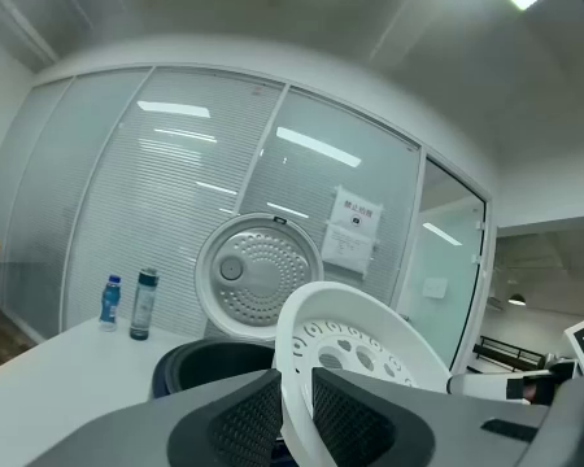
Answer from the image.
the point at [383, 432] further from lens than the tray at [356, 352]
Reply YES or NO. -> NO
